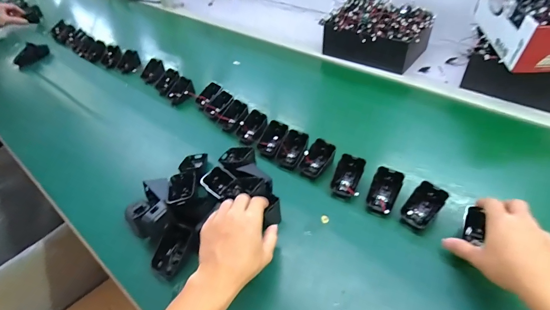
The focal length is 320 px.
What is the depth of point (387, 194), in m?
0.478
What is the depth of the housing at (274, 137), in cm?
60.0
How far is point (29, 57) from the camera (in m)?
0.910
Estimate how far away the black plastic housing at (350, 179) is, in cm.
52.1
